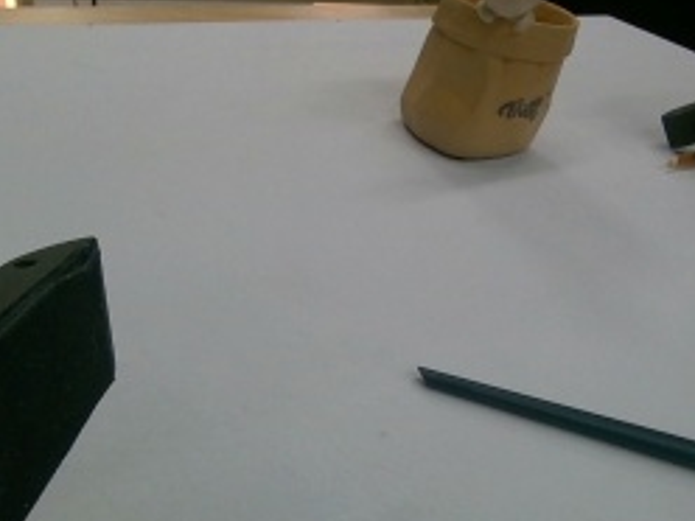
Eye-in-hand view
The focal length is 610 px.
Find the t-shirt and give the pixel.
No t-shirt in view, so I can't say.
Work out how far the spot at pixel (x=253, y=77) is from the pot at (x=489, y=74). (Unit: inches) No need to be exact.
The straight-line distance between the spot at pixel (x=253, y=77) and the pot at (x=489, y=74) is 6 inches.
